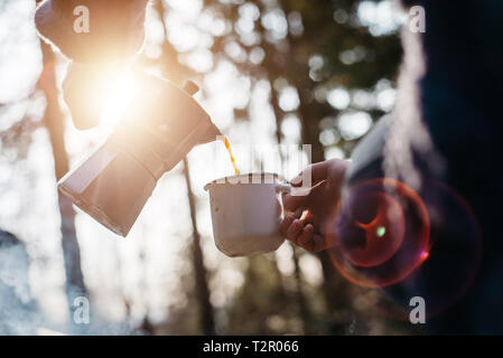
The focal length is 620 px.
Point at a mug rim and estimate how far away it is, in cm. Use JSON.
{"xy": [242, 176], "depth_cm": 62.9}
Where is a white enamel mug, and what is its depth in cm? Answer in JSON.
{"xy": [247, 213], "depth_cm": 62.7}
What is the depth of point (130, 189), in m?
0.619
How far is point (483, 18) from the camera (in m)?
0.386
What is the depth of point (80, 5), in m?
0.552
